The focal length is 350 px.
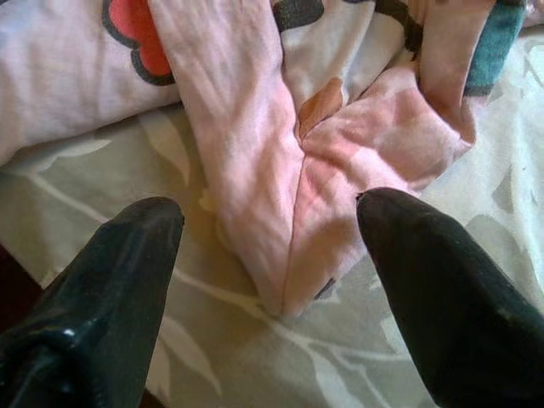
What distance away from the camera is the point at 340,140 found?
0.421 ft

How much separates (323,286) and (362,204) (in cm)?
3.9

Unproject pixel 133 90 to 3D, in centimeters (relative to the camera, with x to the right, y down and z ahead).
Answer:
(-5.4, -4.5, 13.8)

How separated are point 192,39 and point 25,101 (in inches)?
2.76

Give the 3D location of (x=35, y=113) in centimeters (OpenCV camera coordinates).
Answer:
(-9.2, -3.5, 13.6)

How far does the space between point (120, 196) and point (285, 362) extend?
9.8cm

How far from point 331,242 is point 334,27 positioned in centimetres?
8.2

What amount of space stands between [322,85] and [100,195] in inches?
4.11

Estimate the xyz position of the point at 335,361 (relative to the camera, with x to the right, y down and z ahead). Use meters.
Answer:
(0.027, 0.063, 0.133)

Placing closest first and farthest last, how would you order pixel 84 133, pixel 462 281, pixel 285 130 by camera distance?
pixel 462 281 → pixel 285 130 → pixel 84 133

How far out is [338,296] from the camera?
5.26 inches

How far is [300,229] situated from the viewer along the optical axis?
122 millimetres

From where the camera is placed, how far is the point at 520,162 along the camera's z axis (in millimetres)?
145

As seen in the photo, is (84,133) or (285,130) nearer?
(285,130)

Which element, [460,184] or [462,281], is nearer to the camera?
[462,281]

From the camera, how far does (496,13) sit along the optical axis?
0.118 meters

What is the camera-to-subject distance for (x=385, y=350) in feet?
0.435

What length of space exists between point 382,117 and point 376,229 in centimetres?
5.6

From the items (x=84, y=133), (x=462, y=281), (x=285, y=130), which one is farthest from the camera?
(x=84, y=133)

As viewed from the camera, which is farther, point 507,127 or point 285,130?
point 507,127

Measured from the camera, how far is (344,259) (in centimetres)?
12.5

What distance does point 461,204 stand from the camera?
0.140 m

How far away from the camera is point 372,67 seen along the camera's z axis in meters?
0.130
